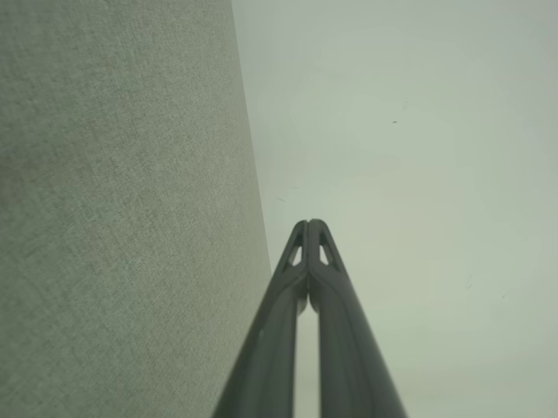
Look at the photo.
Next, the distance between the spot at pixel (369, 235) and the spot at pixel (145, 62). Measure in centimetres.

53.6

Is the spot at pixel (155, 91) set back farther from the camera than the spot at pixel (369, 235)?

no

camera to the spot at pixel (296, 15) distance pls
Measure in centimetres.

49.1

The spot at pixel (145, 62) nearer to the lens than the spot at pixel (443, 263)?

yes

